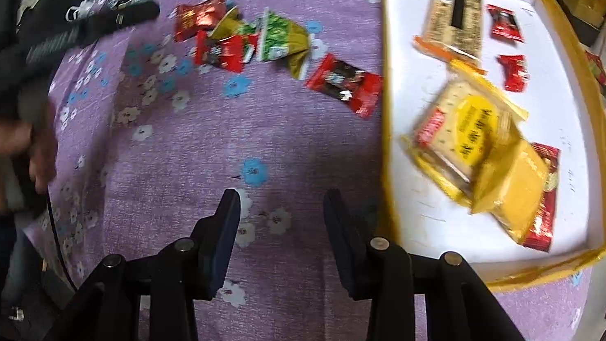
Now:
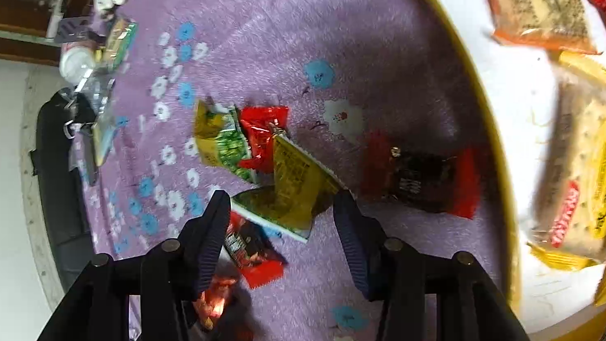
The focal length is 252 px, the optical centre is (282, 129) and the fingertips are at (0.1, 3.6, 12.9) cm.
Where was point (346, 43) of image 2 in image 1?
[335, 20]
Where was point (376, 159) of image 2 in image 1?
[322, 68]
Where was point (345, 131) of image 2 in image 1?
[313, 54]
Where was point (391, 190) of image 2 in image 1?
[323, 80]
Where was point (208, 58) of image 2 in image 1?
out of view
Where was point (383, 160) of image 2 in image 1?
[326, 65]
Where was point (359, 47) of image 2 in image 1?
[341, 24]
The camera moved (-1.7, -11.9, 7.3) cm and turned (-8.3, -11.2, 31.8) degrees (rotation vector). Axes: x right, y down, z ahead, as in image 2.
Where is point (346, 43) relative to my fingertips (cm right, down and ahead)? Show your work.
Match in image 1: (335, 20)
Lens distortion: too large to triangulate
Depth by eye ≈ 13.9 cm
Right of the camera ≈ 3.8 cm
Down from the camera ≈ -5.1 cm
From the fingertips = (right, down, depth) - fingertips = (3.8, -5.1, 13.9) - (0.1, 3.6, 12.9) = (3.7, -8.7, 1.0) cm
Between the fingers? no
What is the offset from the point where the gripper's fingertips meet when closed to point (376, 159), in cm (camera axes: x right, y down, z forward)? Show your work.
Match in image 1: (322, 68)
Lens distortion: small
Corrected for the turn = (322, 68) rotated by (8.3, 11.2, -31.8) degrees = (323, -1)
Shift in y = -1 - 159 = -160 px
Pixels from centre = -1 - 129 = -130 px
Depth = (focal length * move down - pixels from centre * move ahead) / shift = (252 * (-11.9) - (-130) * 7.3) / (-160) = (-2998.8 - (-949)) / (-160) = -2049.8 / (-160) = 12.8 cm
Right of the camera ≈ 5.0 cm
Down from the camera ≈ 1.6 cm
From the fingertips = (right, down, depth) - fingertips = (5.0, 1.6, 12.8) - (0.1, 3.6, 12.9) = (4.9, -2.0, -0.1) cm
Between the fingers? no
